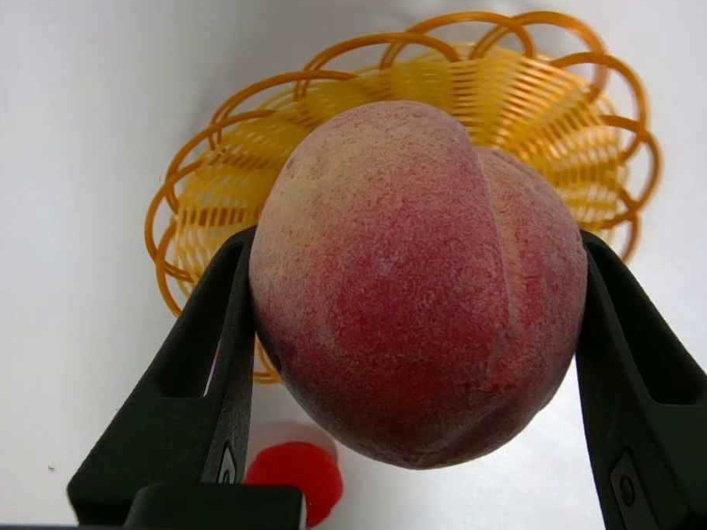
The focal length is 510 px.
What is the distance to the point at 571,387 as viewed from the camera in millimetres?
242

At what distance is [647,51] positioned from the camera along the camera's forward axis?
0.209 meters

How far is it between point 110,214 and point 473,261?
0.705 ft

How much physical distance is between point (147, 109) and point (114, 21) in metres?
0.040

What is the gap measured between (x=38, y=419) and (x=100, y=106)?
0.169m

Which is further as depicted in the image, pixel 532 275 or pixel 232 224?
pixel 232 224

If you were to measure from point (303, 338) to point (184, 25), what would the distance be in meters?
0.191

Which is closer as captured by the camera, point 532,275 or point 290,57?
point 532,275

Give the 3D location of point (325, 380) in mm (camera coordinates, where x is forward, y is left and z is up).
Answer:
(87, 5, -20)

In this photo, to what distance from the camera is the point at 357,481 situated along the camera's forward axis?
262 millimetres

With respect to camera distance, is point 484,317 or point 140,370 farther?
point 140,370

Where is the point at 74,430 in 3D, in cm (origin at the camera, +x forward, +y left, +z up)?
(27.2, 14.9, -8.9)

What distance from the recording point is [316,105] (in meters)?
0.186

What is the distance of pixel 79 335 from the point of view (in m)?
0.260

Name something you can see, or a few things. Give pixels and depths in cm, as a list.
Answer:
- yellow wicker basket (531, 100): 18.1 cm

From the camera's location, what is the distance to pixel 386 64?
18.0cm

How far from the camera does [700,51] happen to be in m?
0.207

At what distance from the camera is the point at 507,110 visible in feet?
0.605
